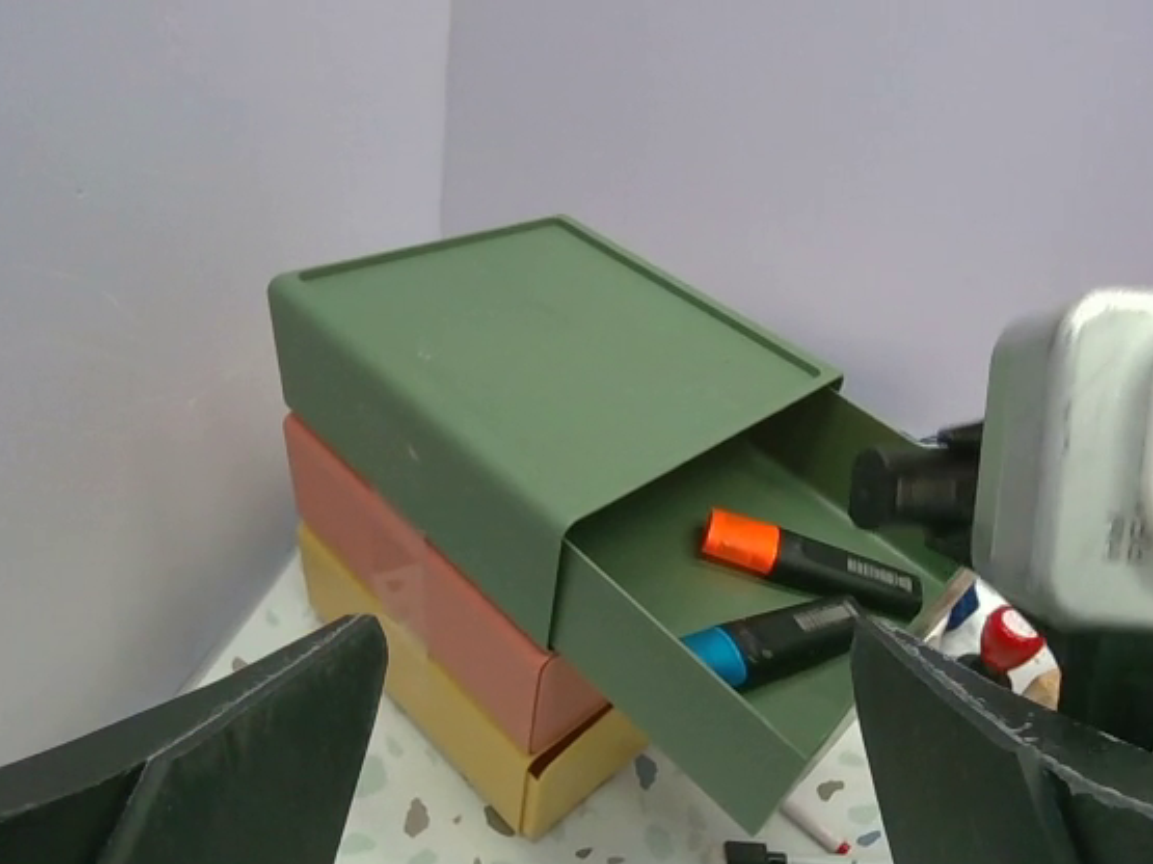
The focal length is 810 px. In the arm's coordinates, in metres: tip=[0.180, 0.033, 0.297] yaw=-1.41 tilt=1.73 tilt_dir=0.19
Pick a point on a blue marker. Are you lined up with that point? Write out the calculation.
Blue marker: at (757, 651)
Going straight down, the gripper lands at: (573, 835)
Offset right in the image ≈ 0.071 m
Offset up in the image ≈ 0.113 m
Image right, in the arm's axes = (cos(yaw), sin(yaw)) = (cos(-1.41), sin(-1.41)) = (0.160, -0.987)
Image up, in the arm's axes = (-sin(yaw), cos(yaw)) = (0.987, 0.160)
Move = offset right × image right + offset up × image up = 0.071 × (0.160, -0.987) + 0.113 × (0.987, 0.160) = (0.123, -0.052) m
Target = tip + move = (0.180, 0.033) + (0.123, -0.052) = (0.303, -0.019) m
Length of the move = √(0.123² + (-0.052)²) = 0.134 m
Lined up (within 0.02 m)? 0.134 ≥ 0.02, so no
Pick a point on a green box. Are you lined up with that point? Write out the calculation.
Green box: at (545, 397)
Going straight down, the gripper lands at: (573, 835)
Offset right in the image ≈ -0.026 m
Offset up in the image ≈ 0.185 m
Image right, in the arm's axes = (cos(yaw), sin(yaw)) = (cos(-1.41), sin(-1.41)) = (0.160, -0.987)
Image up, in the arm's axes = (-sin(yaw), cos(yaw)) = (0.987, 0.160)
Move = offset right × image right + offset up × image up = -0.026 × (0.160, -0.987) + 0.185 × (0.987, 0.160) = (0.178, 0.055) m
Target = tip + move = (0.180, 0.033) + (0.178, 0.055) = (0.358, 0.088) m
Length of the move = √(0.178² + 0.055²) = 0.186 m
Lined up (within 0.02 m)? 0.186 ≥ 0.02, so no
